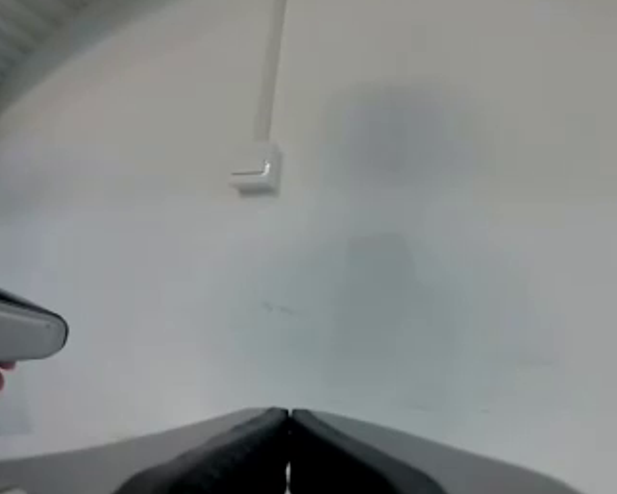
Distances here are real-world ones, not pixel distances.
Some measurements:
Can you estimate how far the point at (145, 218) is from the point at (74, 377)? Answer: 20.9 inches
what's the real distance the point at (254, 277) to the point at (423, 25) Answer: 25.2 inches
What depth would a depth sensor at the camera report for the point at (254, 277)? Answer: 21.0 inches
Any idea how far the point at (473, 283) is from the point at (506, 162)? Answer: 8.6 inches
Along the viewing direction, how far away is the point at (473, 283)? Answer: 16.9 inches
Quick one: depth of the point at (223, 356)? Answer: 20.6 inches
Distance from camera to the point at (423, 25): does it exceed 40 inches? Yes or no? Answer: no
